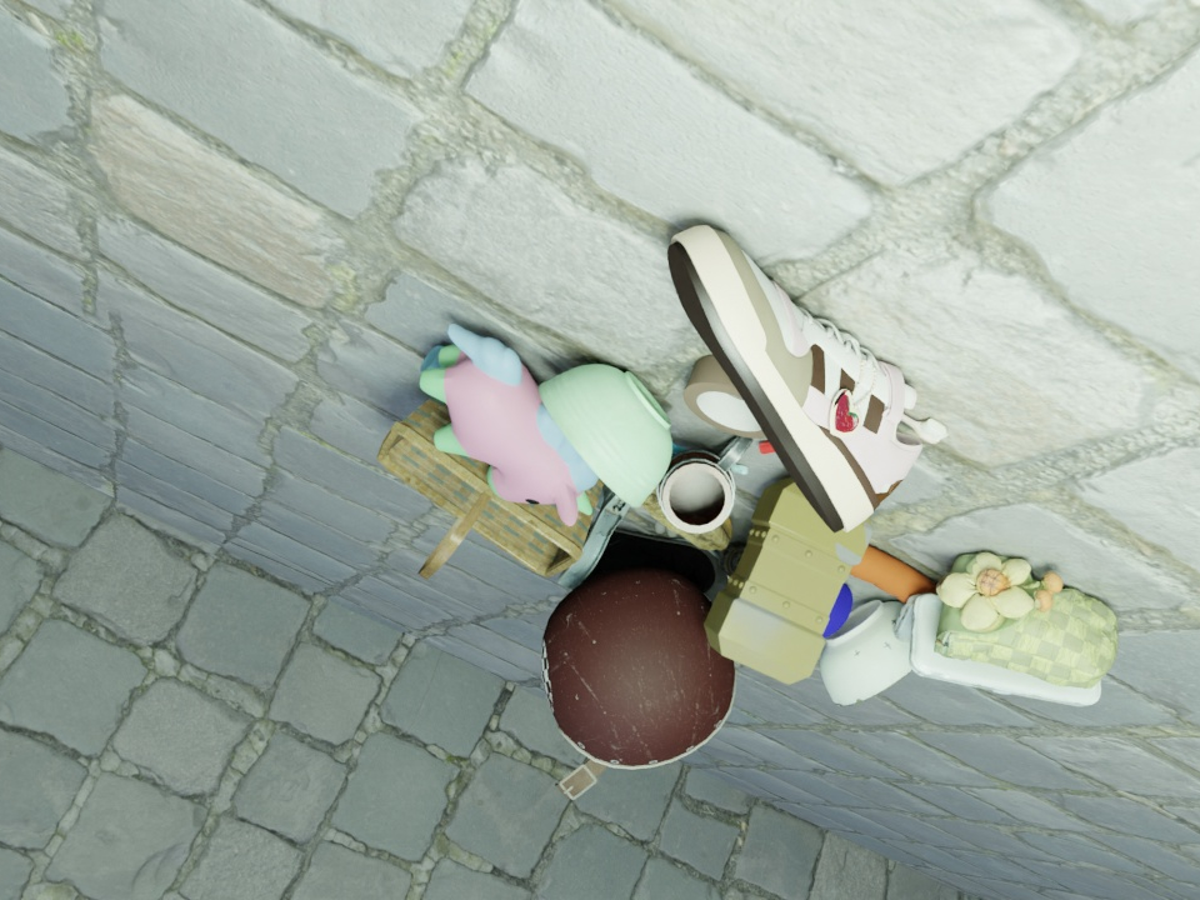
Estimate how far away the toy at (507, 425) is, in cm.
115.1
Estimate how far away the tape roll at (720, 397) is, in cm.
103.1
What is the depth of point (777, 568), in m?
1.224
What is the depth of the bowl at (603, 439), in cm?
108.4
